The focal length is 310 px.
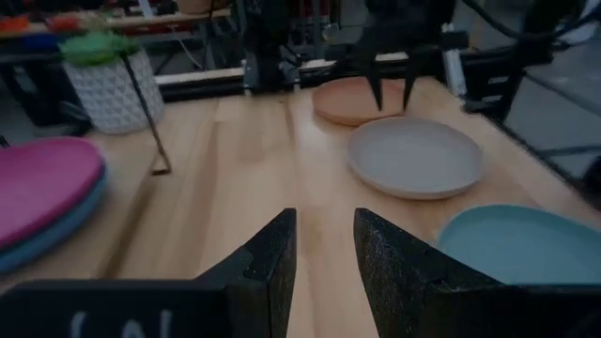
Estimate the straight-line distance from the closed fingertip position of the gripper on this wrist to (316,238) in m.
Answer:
0.21

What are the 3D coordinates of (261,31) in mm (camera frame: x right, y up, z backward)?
(-80, 272, -585)

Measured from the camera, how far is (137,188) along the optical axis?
36.1cm

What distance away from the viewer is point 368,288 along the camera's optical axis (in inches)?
3.60

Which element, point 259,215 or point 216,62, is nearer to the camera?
point 259,215

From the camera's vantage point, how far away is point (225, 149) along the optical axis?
47.7 centimetres

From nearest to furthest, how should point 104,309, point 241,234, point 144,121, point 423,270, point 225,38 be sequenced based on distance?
1. point 104,309
2. point 423,270
3. point 241,234
4. point 144,121
5. point 225,38

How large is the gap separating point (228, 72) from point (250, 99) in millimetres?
173

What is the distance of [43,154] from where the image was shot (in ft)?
1.17

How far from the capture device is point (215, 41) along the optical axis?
2903 millimetres

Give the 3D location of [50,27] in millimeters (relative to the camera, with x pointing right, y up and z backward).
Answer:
(-2084, 1192, -2484)

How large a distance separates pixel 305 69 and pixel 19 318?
706 millimetres

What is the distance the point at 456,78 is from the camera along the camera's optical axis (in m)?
0.60

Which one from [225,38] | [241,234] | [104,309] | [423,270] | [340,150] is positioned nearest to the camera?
[104,309]

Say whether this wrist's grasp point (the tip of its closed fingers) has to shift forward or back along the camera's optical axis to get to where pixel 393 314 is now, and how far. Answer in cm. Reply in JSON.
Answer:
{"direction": "back", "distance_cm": 3.6}

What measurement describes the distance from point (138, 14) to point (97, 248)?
10.267 ft

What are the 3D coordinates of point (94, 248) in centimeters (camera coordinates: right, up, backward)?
(-20.2, -7.4, -29.1)

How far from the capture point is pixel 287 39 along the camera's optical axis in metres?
0.62

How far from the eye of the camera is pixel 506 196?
355 millimetres

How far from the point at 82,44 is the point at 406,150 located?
21.36 inches

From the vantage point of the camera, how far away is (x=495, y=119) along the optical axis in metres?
0.50

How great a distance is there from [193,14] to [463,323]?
2905 millimetres

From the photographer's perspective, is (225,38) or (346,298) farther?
(225,38)

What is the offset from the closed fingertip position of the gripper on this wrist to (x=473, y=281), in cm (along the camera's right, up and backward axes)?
(2.3, -0.2, 5.1)

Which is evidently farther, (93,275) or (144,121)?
(144,121)

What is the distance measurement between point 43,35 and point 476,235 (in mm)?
3391

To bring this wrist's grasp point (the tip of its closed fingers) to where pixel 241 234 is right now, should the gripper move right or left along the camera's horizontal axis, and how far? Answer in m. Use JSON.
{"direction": "left", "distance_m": 0.075}
